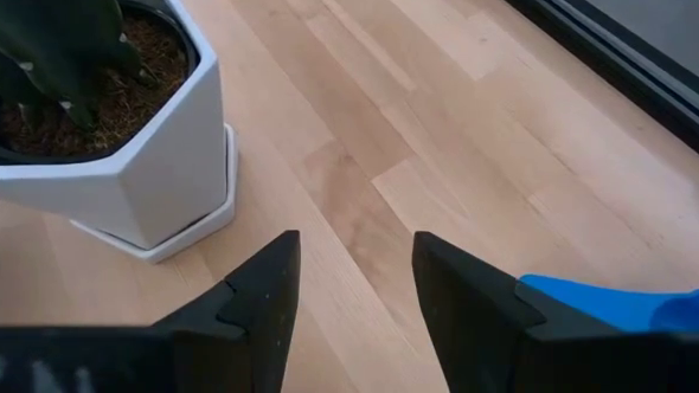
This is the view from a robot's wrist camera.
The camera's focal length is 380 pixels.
how far do the fingers have to go forward to get to the cactus Answer: The axial distance from the jaws to the cactus is 0.06 m.
Q: in the gripper frame, how should the end effector translate to align with the cactus? Answer: The alignment correction needed for the cactus in the gripper's frame is 0.12 m left and 0.06 m up.
